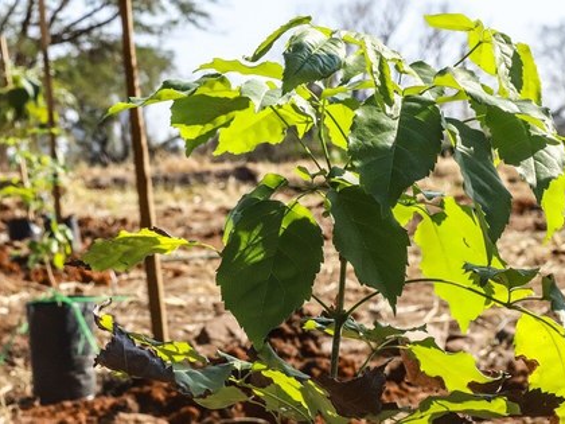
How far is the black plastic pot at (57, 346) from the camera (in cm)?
350.0
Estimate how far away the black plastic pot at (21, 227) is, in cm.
830.5
